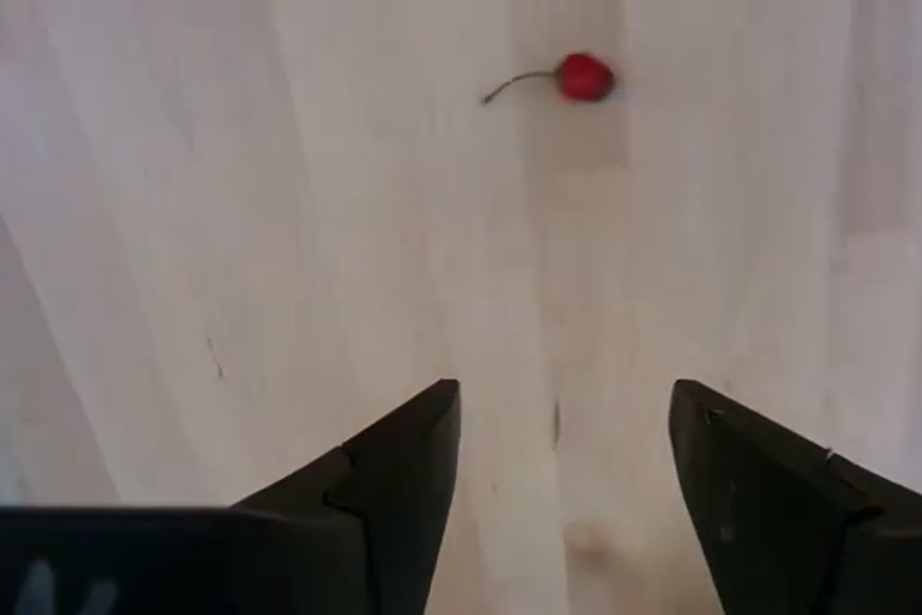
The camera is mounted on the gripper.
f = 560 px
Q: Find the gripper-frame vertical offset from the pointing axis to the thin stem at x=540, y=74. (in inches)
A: 2.8 up
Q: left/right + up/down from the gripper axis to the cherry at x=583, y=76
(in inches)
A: 0.6 right; 2.7 up
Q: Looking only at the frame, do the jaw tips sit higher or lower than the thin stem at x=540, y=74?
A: lower
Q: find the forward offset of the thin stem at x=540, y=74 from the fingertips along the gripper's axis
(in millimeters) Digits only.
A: 154
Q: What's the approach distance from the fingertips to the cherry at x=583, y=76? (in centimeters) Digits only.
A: 14.3
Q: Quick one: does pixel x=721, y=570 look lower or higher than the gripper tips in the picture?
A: lower
